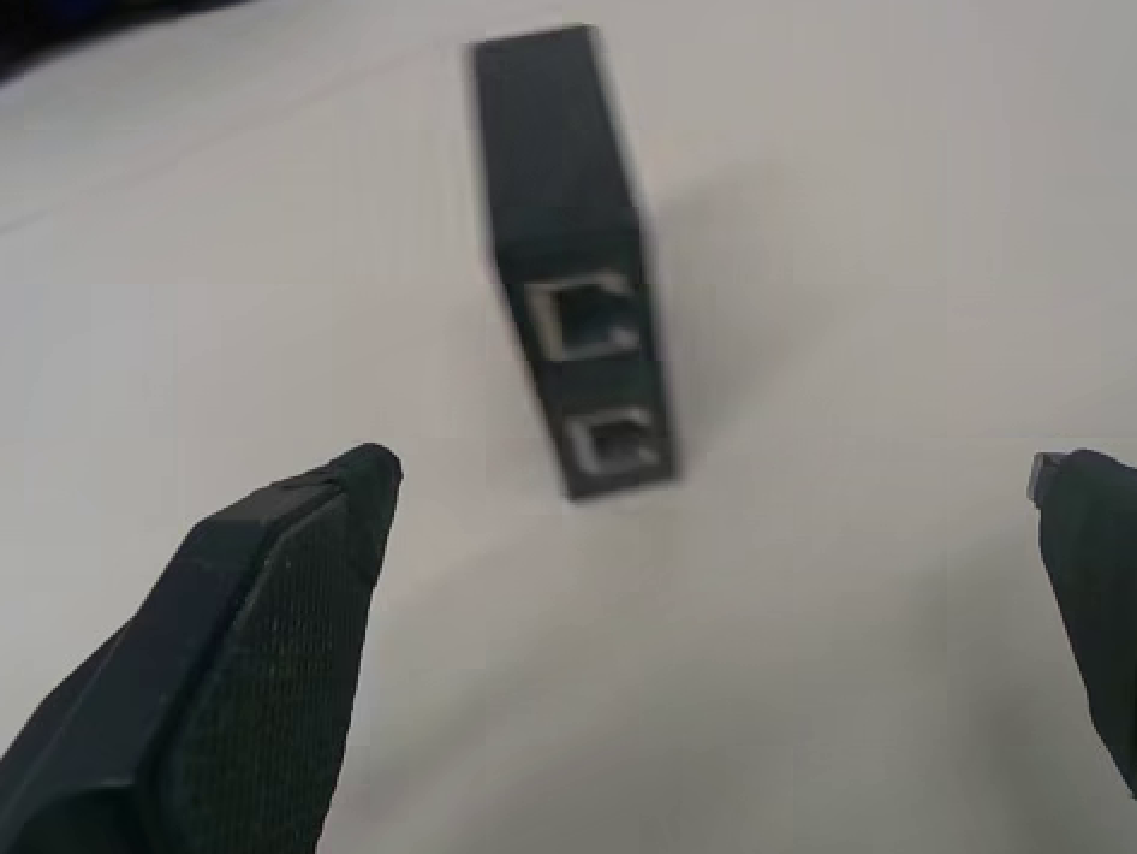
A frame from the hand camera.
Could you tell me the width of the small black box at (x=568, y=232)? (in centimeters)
1.7 cm
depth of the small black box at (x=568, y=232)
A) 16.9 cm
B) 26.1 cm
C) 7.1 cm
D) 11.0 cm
D) 11.0 cm
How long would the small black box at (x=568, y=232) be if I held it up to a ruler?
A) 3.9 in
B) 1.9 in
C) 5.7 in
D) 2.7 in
D) 2.7 in
